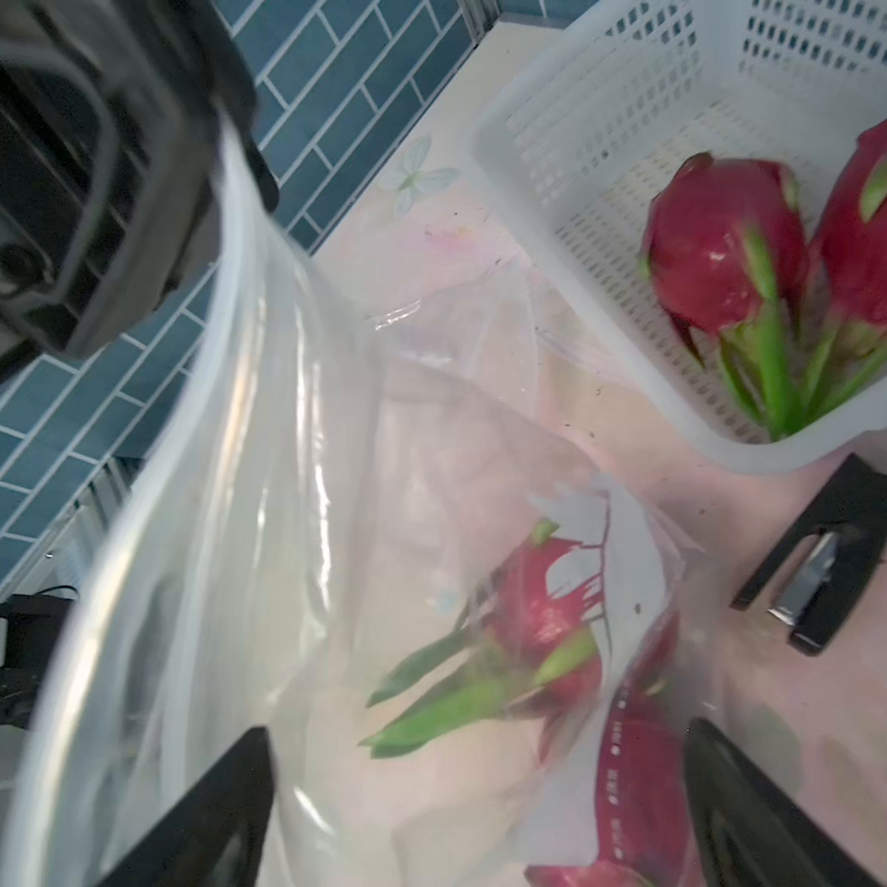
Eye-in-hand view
Lining my fingers up with the dragon fruit seen at (721,250) takes a sideways move of 0.145 metres right.
The dragon fruit seen at (721,250) lies ahead of the gripper tips, along the gripper axis, by 0.246 metres.
